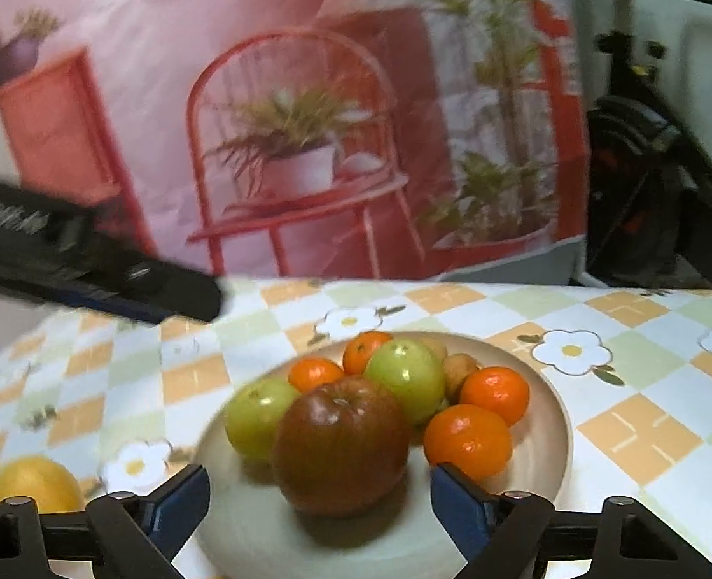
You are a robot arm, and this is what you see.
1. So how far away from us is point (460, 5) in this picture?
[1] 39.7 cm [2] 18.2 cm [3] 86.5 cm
3
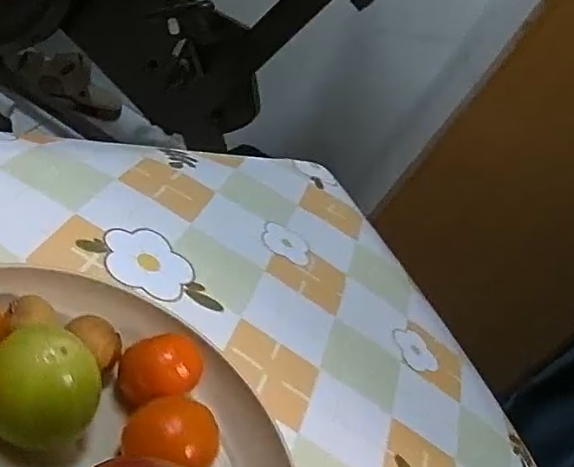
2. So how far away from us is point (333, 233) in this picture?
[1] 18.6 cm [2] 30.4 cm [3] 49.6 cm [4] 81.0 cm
3
